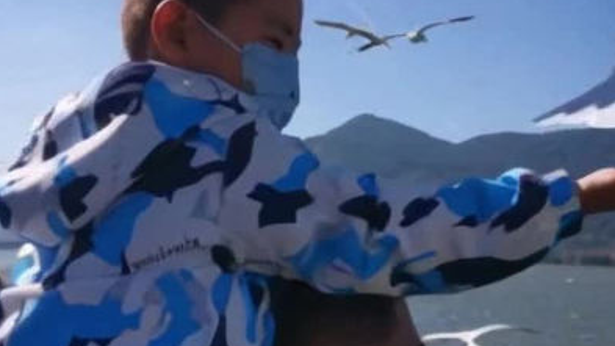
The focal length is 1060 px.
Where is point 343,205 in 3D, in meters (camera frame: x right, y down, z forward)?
(0.06, 0.06, 1.85)

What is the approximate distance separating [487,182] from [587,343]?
162ft

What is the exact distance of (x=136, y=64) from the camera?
2.04 m

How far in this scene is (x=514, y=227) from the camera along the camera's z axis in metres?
1.82

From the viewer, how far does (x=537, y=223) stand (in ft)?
5.95

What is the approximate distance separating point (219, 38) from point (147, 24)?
19 cm

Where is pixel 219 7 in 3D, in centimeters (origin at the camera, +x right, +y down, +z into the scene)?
(-17, -33, 210)

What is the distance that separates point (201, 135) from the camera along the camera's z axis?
195cm

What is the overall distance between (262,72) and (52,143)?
0.45 metres

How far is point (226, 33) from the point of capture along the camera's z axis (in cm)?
209

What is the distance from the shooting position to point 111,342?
179cm

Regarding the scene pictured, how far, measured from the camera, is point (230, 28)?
210cm

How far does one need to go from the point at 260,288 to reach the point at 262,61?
1.47ft

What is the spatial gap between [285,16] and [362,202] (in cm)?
50

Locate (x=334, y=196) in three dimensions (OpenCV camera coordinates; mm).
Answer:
(47, 41, 1859)

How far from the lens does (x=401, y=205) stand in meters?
1.84

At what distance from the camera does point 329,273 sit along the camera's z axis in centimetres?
188

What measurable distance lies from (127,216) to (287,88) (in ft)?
1.42
